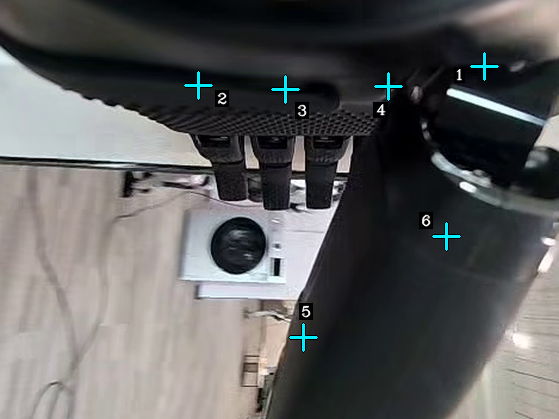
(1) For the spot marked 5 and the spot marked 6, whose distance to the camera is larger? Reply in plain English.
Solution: The spot marked 5, it's more distant.
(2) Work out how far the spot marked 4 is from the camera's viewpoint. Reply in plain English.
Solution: 0.061 m or so.
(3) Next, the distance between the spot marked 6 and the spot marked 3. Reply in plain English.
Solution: Straight line: 0.037 m.
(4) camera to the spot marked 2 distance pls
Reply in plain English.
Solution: About 0.065 m from the camera.
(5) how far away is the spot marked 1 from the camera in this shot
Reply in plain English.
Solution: Depth: 0.052 m.
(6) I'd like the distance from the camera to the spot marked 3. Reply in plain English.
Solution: Around 0.066 m.
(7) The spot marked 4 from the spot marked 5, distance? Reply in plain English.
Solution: Approximately 0.052 m.
